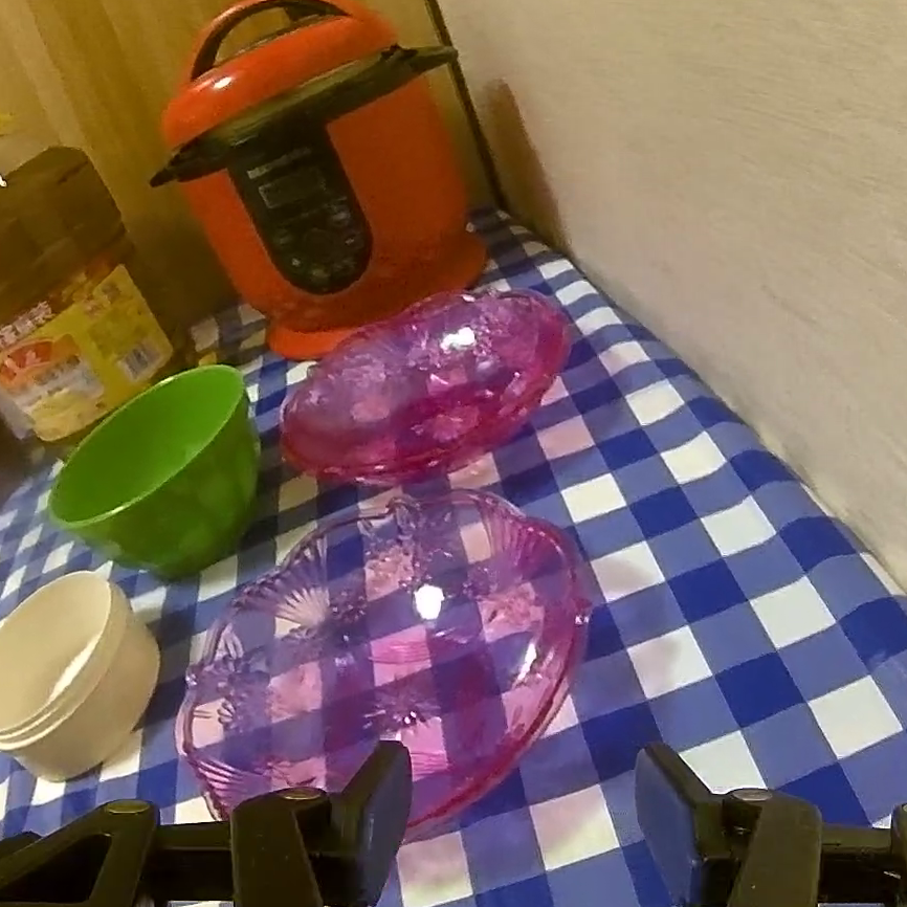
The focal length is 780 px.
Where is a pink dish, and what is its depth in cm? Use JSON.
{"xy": [434, 384], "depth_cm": 51.4}
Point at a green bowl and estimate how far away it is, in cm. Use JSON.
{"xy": [196, 474], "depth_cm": 40.8}
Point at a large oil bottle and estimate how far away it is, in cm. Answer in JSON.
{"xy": [27, 257], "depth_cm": 49.4}
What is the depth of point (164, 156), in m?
0.63
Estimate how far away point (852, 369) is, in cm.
28.4
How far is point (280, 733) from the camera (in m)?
0.35
